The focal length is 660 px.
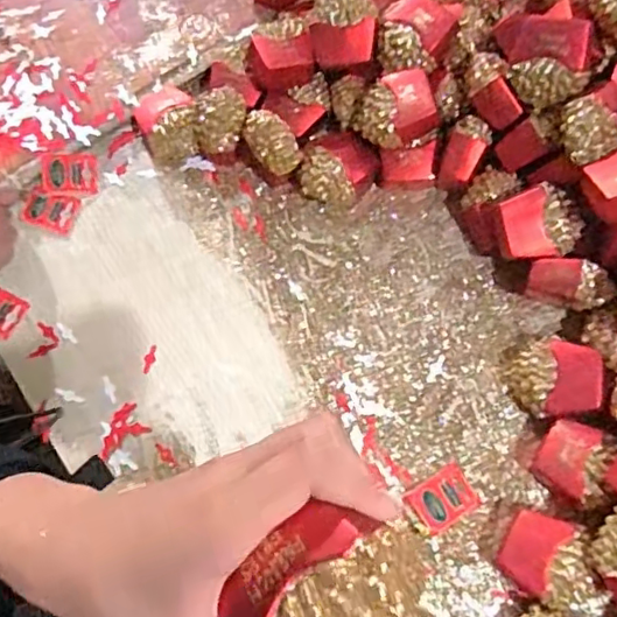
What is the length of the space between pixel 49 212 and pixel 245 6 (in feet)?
1.121

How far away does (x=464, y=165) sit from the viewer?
0.670m

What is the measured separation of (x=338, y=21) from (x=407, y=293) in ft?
0.967

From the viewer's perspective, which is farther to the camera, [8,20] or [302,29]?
[8,20]

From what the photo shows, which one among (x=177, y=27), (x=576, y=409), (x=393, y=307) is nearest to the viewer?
(x=576, y=409)

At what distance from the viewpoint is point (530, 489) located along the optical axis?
0.636m

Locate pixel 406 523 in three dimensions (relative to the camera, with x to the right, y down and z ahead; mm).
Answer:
(90, 197, 617)

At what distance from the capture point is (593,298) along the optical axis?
62.8 centimetres

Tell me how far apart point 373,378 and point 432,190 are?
0.713ft

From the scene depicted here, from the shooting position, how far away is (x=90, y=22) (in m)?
0.793

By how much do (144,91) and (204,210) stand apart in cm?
16.6

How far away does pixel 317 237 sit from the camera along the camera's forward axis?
2.344 feet

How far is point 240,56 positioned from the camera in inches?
28.36

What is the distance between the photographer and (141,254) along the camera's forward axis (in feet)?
2.314

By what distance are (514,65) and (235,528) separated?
0.549m

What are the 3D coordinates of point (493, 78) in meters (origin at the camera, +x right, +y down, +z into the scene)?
(0.183, -0.227, 0.649)

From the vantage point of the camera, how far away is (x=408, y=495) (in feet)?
2.047

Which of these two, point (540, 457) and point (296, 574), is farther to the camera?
point (540, 457)

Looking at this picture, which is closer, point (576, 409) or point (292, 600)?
point (292, 600)

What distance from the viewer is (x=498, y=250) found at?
0.659 m

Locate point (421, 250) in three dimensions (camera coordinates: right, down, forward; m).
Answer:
(0.121, -0.063, 0.710)

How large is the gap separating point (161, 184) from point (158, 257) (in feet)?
0.292

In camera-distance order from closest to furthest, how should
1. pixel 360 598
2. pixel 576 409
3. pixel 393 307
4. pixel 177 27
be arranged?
pixel 360 598 → pixel 576 409 → pixel 393 307 → pixel 177 27
